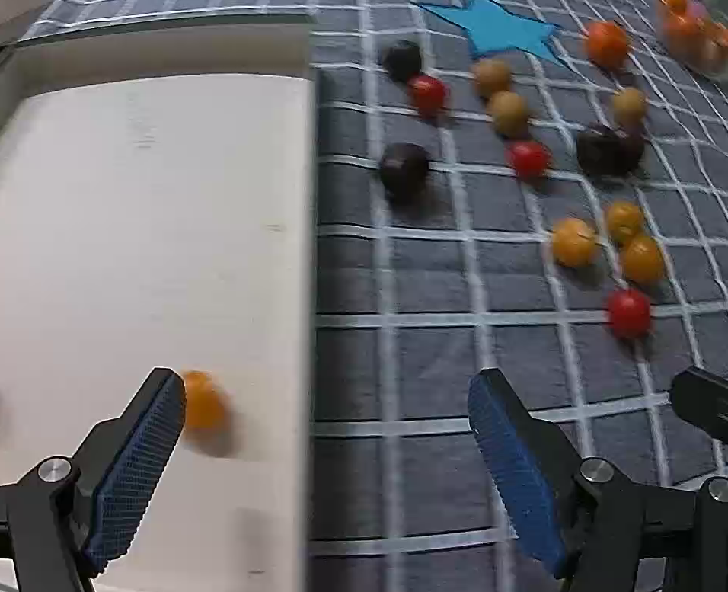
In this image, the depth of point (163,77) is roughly 246 mm.
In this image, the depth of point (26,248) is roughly 181 mm.
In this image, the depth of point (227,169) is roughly 214 mm.
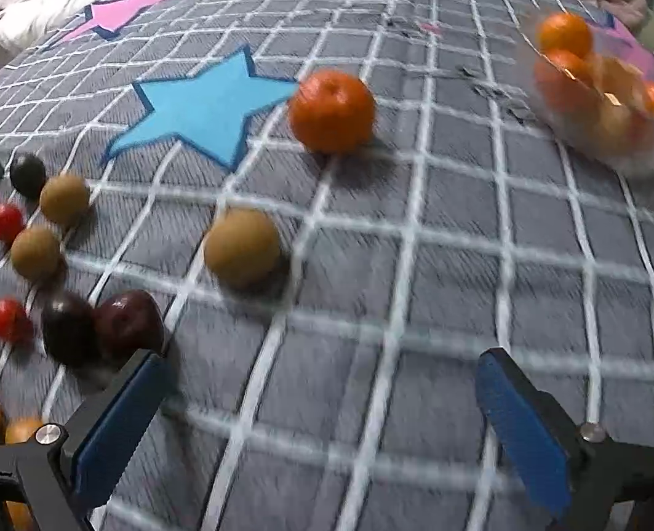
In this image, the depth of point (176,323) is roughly 129 mm.
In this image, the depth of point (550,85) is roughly 152 mm.
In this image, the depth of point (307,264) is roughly 139 mm.
